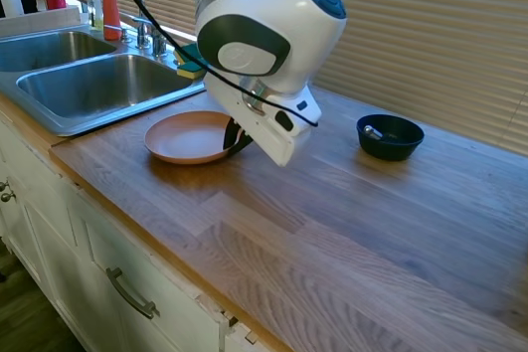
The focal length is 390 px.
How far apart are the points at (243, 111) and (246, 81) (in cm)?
7.2
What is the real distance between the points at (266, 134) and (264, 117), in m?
0.03
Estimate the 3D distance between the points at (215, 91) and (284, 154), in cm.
15.5
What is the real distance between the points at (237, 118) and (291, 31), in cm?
20.8
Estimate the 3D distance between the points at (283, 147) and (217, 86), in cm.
14.8
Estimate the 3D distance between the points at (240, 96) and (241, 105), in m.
0.01
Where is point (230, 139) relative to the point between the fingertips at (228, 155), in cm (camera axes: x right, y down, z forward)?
0.3, -2.8, -4.1
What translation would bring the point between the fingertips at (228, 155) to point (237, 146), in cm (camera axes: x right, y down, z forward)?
1.5, -1.6, -4.6
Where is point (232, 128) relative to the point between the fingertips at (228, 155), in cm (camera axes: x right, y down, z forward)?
0.6, -4.6, -5.8
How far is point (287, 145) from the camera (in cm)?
57.5
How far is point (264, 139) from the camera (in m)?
0.61
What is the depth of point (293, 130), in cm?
53.9
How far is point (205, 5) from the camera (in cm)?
45.6
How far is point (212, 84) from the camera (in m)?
0.64
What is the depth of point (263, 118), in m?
0.59
